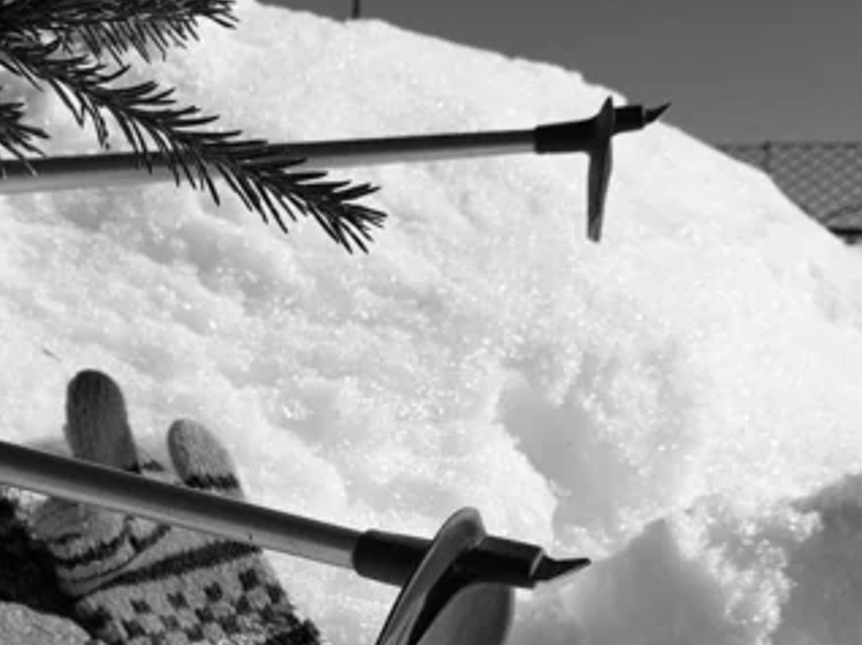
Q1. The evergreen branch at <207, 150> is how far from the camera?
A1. 0.684 m.

